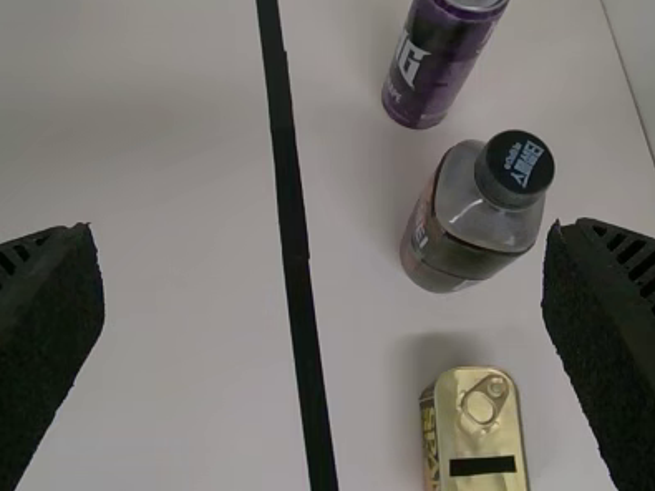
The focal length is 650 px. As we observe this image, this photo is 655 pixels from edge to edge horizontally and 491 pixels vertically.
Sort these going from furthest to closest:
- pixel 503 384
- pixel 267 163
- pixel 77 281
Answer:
pixel 267 163 → pixel 503 384 → pixel 77 281

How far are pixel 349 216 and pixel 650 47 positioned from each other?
29.8cm

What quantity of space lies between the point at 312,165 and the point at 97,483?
259 mm

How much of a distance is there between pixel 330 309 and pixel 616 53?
355 millimetres

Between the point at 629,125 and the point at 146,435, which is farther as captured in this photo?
the point at 629,125

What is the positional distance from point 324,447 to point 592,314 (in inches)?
14.78

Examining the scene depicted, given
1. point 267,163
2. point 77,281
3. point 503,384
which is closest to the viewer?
point 77,281

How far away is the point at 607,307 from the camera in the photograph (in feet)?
0.273

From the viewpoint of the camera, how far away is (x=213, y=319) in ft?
1.505

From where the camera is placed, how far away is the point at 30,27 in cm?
51.4

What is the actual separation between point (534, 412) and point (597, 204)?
177 millimetres

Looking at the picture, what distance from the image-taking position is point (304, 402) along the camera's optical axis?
0.448 metres

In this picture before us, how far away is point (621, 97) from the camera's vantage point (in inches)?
21.80

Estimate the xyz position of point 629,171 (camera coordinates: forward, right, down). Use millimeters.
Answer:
(531, 255, -62)

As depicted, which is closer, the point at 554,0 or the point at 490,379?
the point at 490,379

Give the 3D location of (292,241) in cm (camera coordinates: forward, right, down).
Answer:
(48.2, -2.5, -0.4)

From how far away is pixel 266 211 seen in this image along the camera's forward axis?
0.487 metres

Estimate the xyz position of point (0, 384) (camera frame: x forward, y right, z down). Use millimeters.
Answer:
(83, -40, 17)

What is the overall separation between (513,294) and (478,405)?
107mm

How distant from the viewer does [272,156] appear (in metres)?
0.501

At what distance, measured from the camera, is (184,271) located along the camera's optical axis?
467mm

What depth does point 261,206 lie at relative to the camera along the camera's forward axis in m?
0.487
